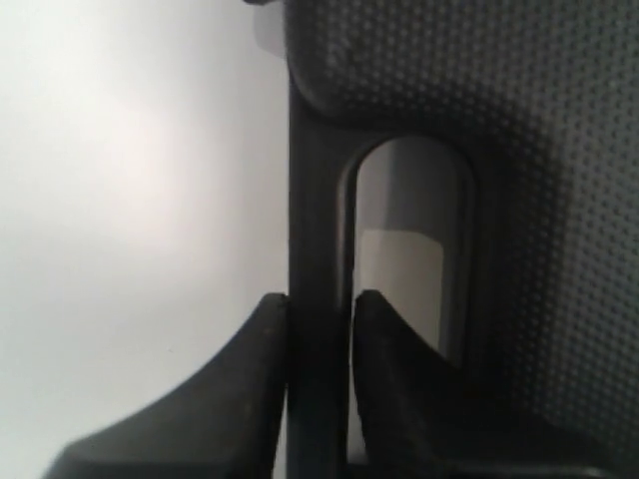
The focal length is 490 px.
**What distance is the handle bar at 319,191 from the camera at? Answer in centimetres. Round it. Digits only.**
10

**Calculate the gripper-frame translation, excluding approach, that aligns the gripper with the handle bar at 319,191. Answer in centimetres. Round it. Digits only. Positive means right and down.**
[0, -4]

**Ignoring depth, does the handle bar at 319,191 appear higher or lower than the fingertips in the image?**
higher

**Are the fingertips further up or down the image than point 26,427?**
up

